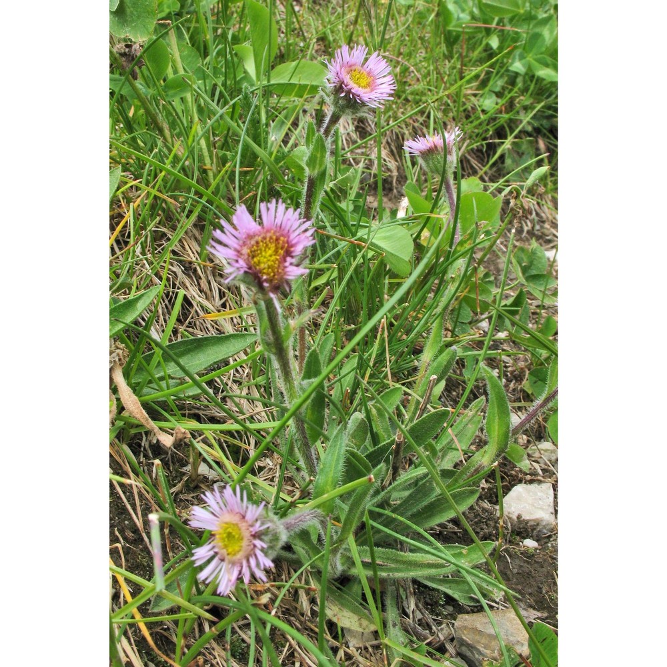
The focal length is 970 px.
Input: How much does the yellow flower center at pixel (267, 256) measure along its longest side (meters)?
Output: 0.013 m.
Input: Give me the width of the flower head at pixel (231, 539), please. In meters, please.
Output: 0.025 m.
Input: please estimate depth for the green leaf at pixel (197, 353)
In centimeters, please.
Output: 31.9 cm.
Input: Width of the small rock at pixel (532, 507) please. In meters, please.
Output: 0.019 m.
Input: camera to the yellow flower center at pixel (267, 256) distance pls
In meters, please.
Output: 0.241 m.
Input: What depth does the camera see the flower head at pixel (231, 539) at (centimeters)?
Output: 24.1 cm.
